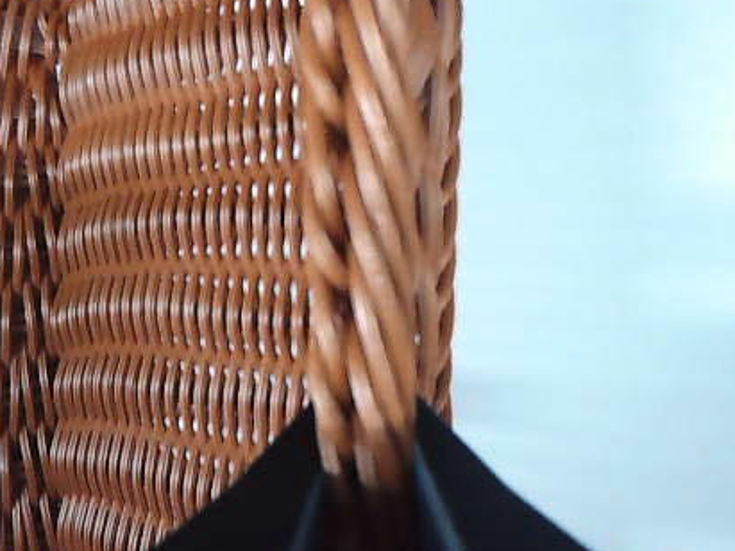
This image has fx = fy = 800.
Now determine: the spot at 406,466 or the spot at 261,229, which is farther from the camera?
spot at 261,229
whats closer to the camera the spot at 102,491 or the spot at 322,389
spot at 322,389
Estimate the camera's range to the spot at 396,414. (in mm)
114
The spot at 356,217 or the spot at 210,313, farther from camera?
spot at 210,313
